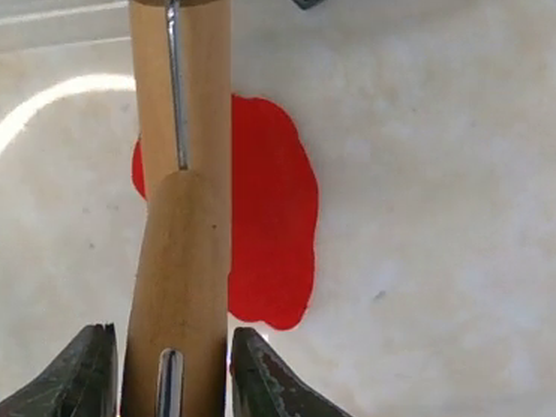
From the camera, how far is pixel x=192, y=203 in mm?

About 172mm.

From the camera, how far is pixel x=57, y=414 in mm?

About 89mm.

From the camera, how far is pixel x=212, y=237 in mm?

About 165mm.

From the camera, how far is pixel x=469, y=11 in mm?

About 319mm.

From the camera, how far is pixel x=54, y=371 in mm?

About 109mm.

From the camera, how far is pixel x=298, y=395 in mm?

About 103mm.

